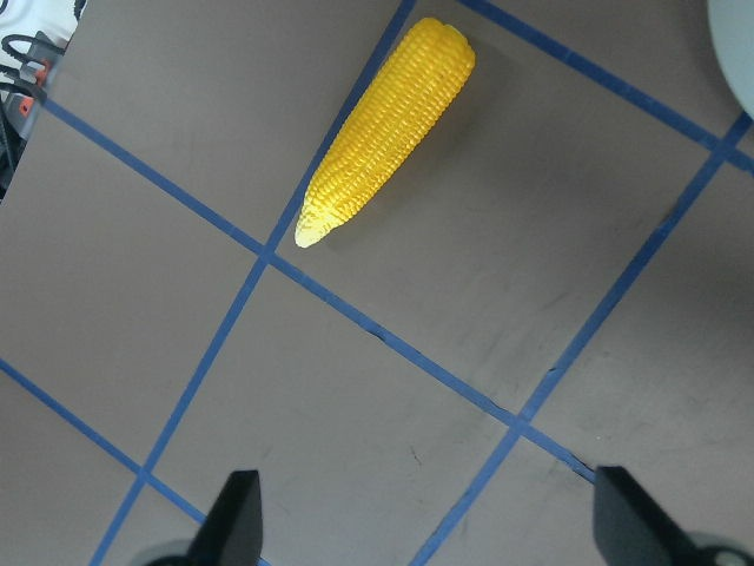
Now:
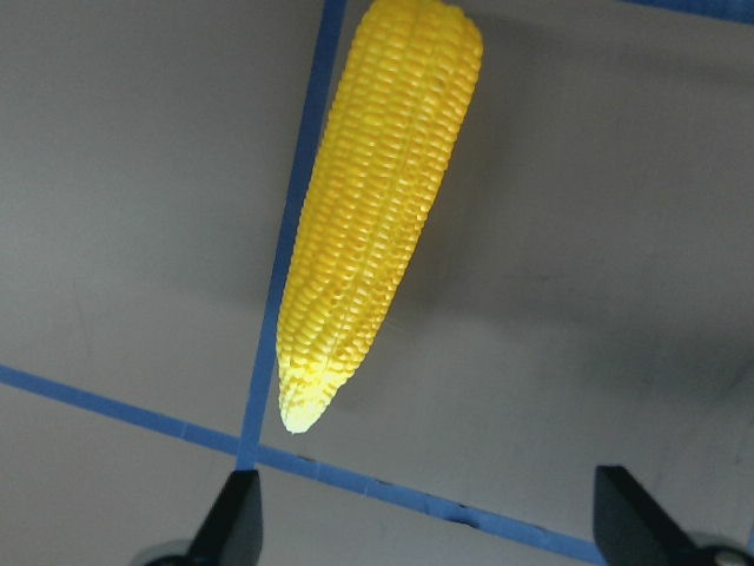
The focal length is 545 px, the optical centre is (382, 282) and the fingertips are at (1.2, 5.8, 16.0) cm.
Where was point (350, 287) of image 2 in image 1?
[357, 171]
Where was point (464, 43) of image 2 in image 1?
[462, 59]
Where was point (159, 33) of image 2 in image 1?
out of view
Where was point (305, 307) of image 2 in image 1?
[329, 173]
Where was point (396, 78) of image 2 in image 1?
[418, 65]
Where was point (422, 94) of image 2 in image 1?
[429, 79]
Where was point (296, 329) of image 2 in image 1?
[320, 184]
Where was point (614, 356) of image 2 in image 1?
[492, 266]
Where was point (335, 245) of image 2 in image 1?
[356, 144]
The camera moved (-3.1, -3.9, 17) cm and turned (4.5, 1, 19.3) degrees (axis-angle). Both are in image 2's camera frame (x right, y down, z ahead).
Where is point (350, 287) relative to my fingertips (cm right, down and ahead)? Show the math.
In image 1: (357, 171)
Lens distortion: small
With the camera's turn undone = (357, 171) rotated by (-4.5, -1, -19.3) degrees = (320, 230)
Parallax in y = 230 - 287 = -57 px
Pixels from centre = 230 - 282 = -52 px
Depth = (focal length * move down - pixels from centre * move ahead) / parallax = (545 * (-3.9) - (-52) * 17) / (-57) = (-2125.5 - (-884)) / (-57) = -1241.5 / (-57) = 21.8 cm
Right of the camera = (x - centre x) * depth / focal length = (350 - 382) * 21.8 / 545 = -1.3 cm
Down from the camera = (y - centre y) * depth / focal length = (287 - 282) * 21.8 / 545 = 0.2 cm
Offset = (right, down, depth) - fingertips = (-1.3, 0.2, 21.8) - (1.2, 5.8, 16.0) = (-2.5, -5.6, 5.8) cm
If I closed now, would that point be between the fingertips? no
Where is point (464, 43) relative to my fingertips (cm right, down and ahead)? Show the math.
In image 1: (462, 59)
Lens distortion: small
With the camera's turn undone = (462, 59) rotated by (-4.5, -1, -19.3) degrees = (382, 95)
Parallax in x = 382 - 464 = -82 px
Pixels from centre = 382 - 382 = 0 px
Depth = (focal length * move right - pixels from centre * move ahead) / parallax = (545 * (-3.1) - 0 * 17) / (-82) = (-1689.5 - 0) / (-82) = -1689.5 / (-82) = 20.6 cm
Right of the camera = (x - centre x) * depth / focal length = (464 - 382) * 20.6 / 545 = 3.1 cm
Down from the camera = (y - centre y) * depth / focal length = (43 - 282) * 20.6 / 545 = -9.0 cm
Offset = (right, down, depth) - fingertips = (3.1, -9.0, 20.6) - (1.2, 5.8, 16.0) = (1.9, -14.8, 4.6) cm
If I closed now, would that point be between the fingertips? no
